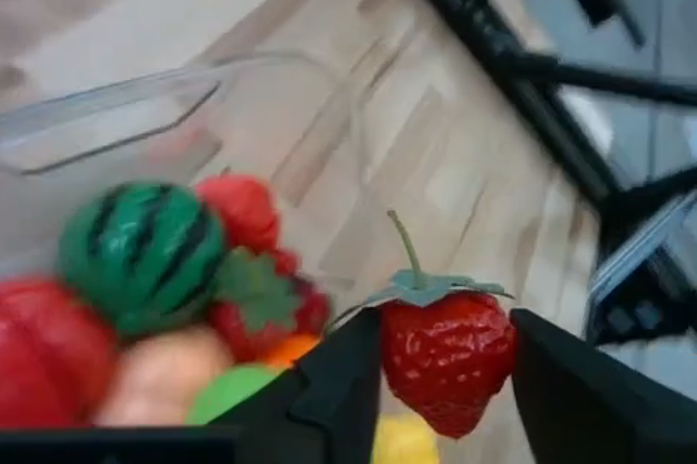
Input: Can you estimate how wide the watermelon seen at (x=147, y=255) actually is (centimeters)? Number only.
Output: 5.6
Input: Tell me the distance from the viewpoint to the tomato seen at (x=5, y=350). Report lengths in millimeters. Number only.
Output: 149
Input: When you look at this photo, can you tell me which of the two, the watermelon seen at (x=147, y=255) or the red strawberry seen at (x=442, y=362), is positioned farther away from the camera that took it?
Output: watermelon
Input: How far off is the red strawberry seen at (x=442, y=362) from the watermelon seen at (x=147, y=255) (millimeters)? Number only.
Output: 130
